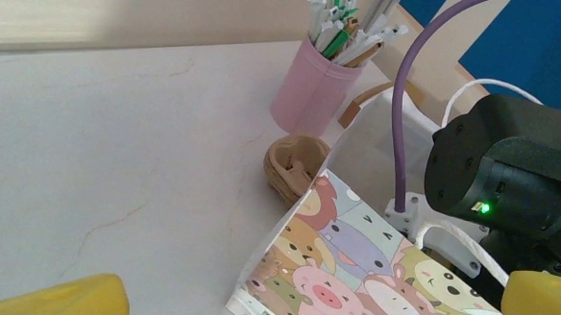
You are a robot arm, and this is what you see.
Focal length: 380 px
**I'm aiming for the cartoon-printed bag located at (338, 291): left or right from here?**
Right

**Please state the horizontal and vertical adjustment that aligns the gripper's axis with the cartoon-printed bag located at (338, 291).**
Right 0.8 inches / down 5.9 inches

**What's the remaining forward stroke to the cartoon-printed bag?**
About 5.7 inches

